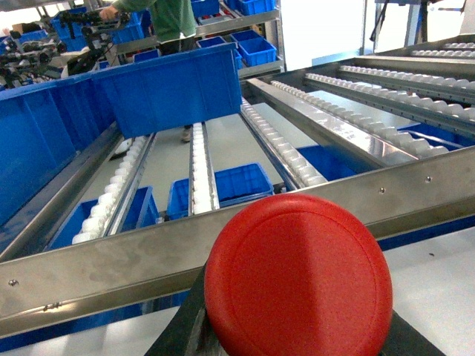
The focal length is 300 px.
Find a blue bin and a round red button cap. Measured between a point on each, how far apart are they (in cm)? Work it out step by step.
Blue bin: at (180, 89), depth ≈ 74.5 cm
Round red button cap: at (297, 279), depth ≈ 6.3 cm
Gap across the image ≈ 30.7 cm
Depth gap = 74.5 - 6.3 = 68.2 cm
Total distance = √(gap across the image² + depth gap²) = √(30.7² + 68.2²) = 74.8 cm
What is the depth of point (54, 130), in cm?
62.0
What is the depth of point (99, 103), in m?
0.793
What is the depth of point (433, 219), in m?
0.363
